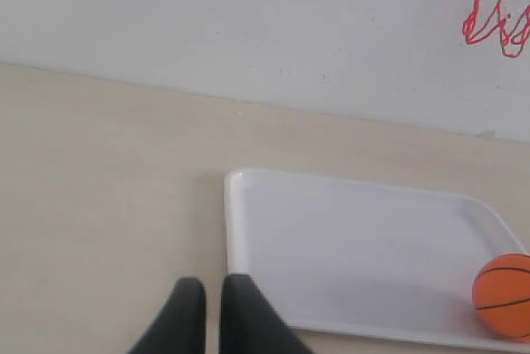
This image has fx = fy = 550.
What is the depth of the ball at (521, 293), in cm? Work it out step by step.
True span: about 6.1 cm
Edges: (521, 254), (521, 342)
Span in pixels = 342 - 254 = 88 px
Depth = focal length * true span / span in pixels = 550 * 6.1 / 88 = 38.1 cm
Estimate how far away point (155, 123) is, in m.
0.59
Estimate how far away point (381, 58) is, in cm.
62.9
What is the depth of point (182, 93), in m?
0.66
